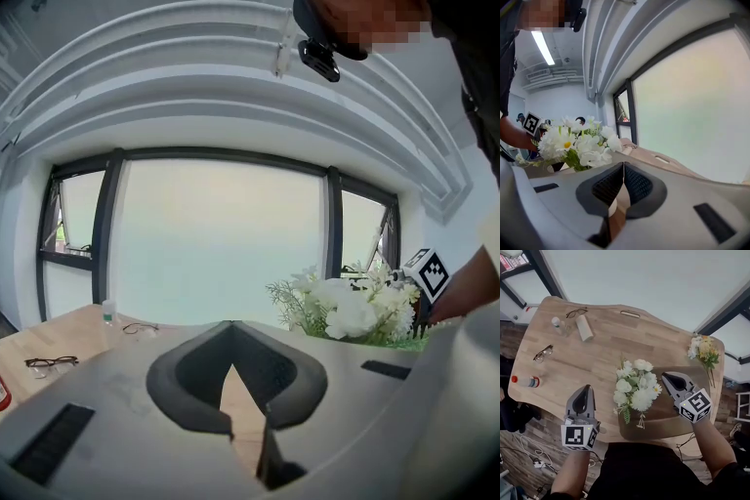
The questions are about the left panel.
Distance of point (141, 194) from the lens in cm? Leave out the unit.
82.8
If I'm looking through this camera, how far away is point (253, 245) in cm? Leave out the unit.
97.9
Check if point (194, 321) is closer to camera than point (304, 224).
yes
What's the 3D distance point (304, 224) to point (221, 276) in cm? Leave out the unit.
69.7
